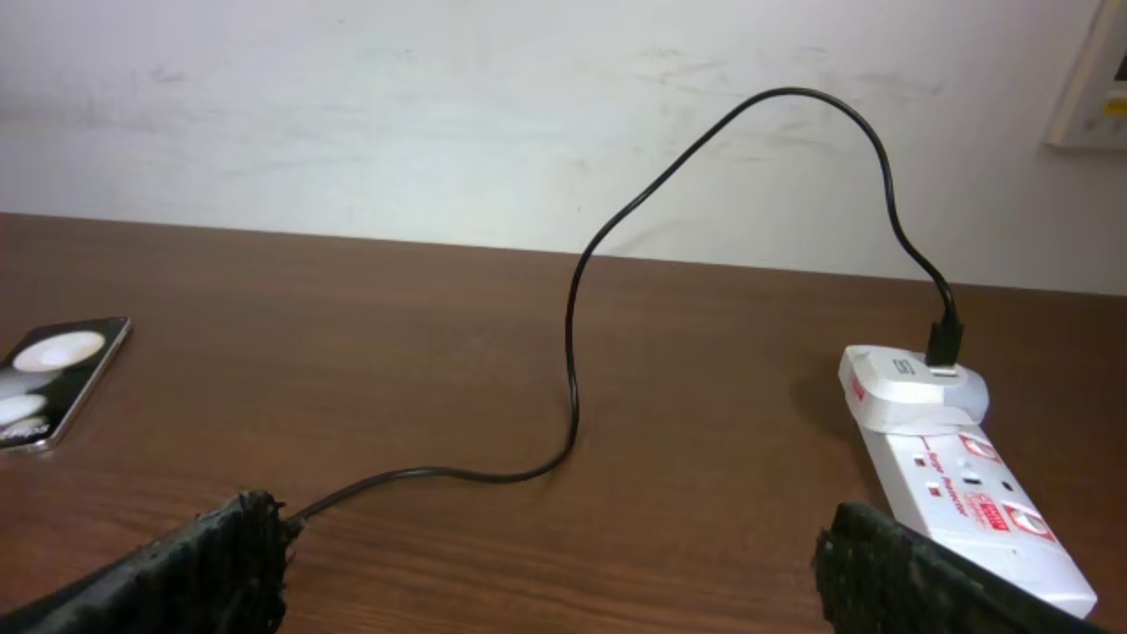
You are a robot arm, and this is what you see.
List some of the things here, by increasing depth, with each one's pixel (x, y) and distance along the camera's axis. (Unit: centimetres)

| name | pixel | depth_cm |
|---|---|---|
| white power strip | [953, 488] | 29.9 |
| smartphone | [48, 374] | 41.2 |

